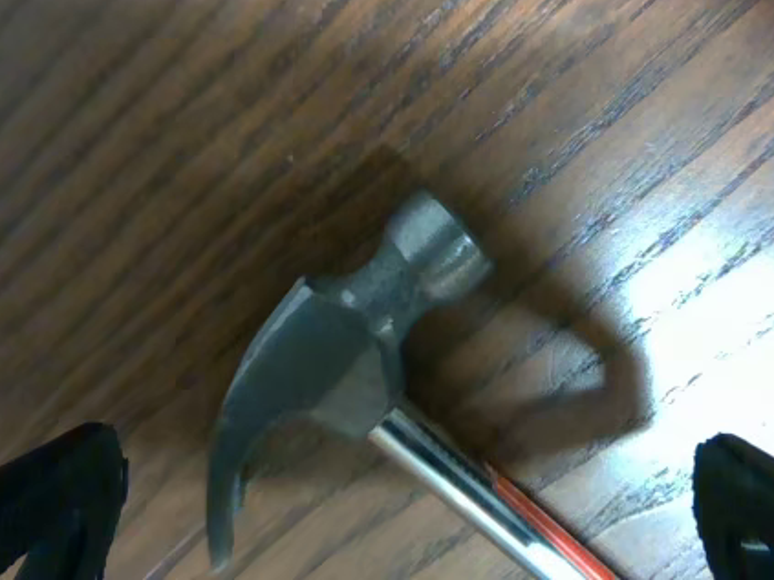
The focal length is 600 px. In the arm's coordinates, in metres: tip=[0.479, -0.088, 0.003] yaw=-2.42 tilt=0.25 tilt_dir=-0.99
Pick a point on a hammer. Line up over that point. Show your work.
Hammer: at (319, 372)
Spot straight below the gripper: (407, 437)
Gap right in the picture ≈ -0.014 m
Gap up in the picture ≈ 0.016 m
Picture right, in the arm's axes = (cos(yaw), sin(yaw)) = (cos(-2.42), sin(-2.42)) = (-0.751, -0.661)
Picture up, in the arm's axes = (-sin(yaw), cos(yaw)) = (0.661, -0.751)
Move = gap right × picture right + gap up × picture up = -0.014 × (-0.751, -0.661) + 0.016 × (0.661, -0.751) = (0.021, -0.003) m
Goal = tip + move = (0.479, -0.088) + (0.021, -0.003) = (0.500, -0.091) m
Distance to move = √(0.021² + (-0.003)²) = 0.021 m
Already lined up (within 0.02 m)? 0.021 ≥ 0.02, so no
